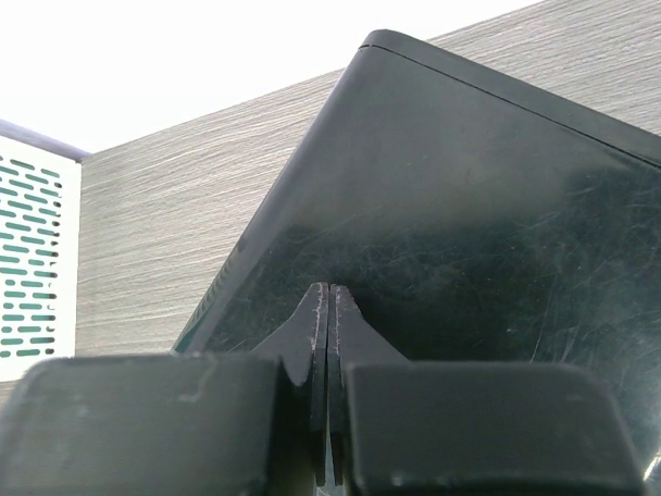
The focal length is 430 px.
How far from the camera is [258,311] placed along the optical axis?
165 mm

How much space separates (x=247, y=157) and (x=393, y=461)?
395 millimetres

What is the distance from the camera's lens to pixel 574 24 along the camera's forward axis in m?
0.297

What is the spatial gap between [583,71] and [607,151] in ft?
0.713

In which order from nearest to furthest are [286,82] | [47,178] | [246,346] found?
[246,346]
[286,82]
[47,178]

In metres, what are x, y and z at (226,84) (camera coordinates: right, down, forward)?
(-0.096, -0.151, 0.392)

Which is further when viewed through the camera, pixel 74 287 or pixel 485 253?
pixel 74 287

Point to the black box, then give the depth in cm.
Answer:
[478, 199], 13.6 cm

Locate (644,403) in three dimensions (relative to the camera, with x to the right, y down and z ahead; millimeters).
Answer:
(83, 41, 110)

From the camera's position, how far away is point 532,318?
0.125 meters

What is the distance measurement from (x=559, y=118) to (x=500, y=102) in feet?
0.062

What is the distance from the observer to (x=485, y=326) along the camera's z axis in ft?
0.426

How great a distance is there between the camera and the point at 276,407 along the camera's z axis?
0.134 feet

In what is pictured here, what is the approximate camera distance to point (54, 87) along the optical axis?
39.5cm

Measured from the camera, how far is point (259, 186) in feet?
1.286

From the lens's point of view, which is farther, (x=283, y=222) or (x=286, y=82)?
(x=286, y=82)

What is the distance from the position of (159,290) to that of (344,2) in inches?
12.24

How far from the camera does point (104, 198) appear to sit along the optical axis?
0.483 m
